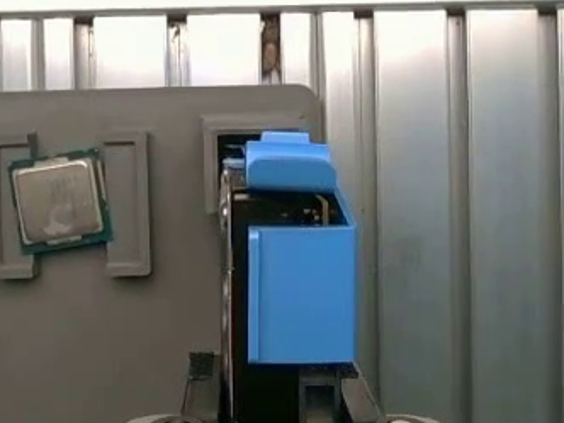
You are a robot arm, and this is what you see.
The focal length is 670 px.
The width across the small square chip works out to 3.4 centimetres.
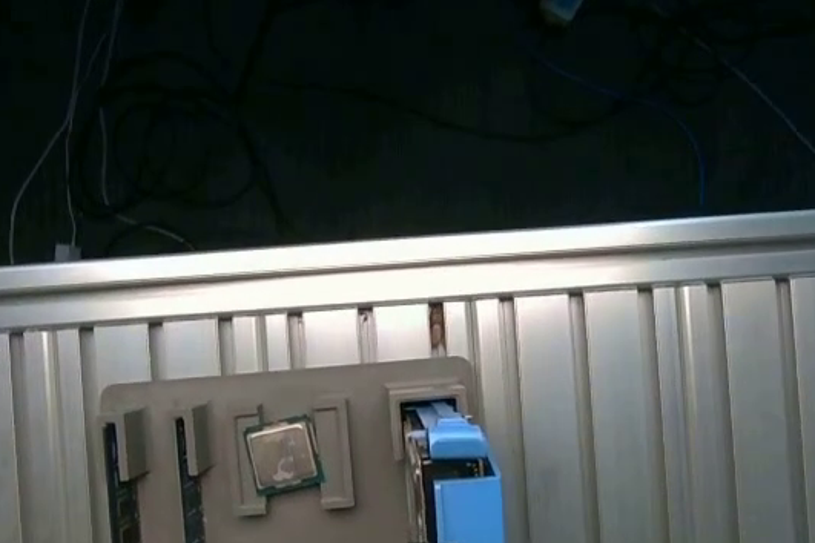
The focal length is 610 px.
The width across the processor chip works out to 3.4 centimetres.
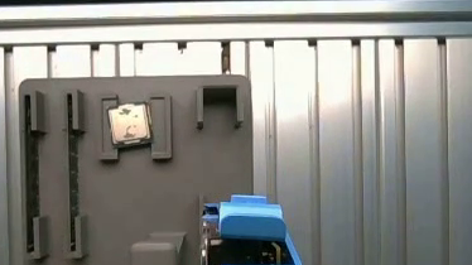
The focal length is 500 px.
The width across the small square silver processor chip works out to 3.5 centimetres.
